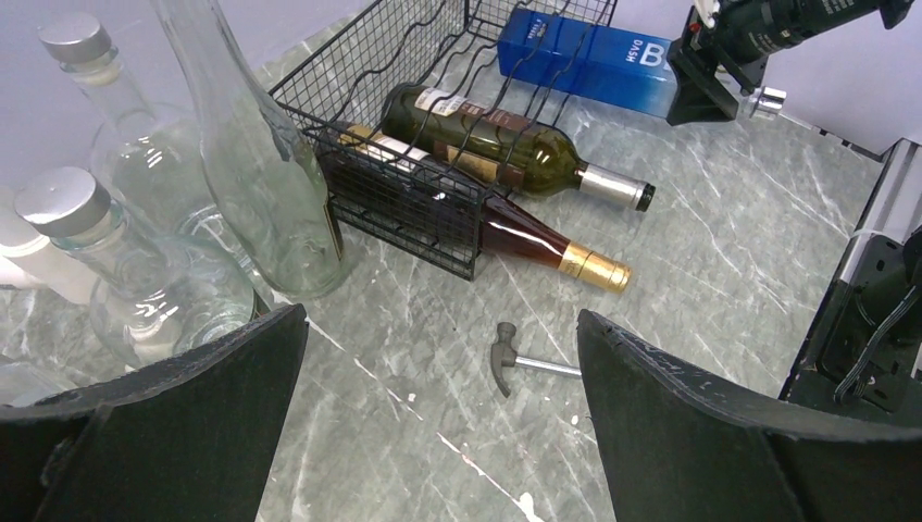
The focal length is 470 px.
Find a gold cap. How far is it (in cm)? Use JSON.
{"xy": [587, 265], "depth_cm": 42.6}
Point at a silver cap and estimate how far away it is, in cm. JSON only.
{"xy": [62, 203], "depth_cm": 20.8}
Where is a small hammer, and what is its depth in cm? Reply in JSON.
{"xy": [503, 356], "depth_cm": 41.6}
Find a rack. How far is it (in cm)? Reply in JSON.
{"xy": [421, 42], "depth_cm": 66.0}
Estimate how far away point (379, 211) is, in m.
0.47
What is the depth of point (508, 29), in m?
0.57
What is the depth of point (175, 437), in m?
0.08
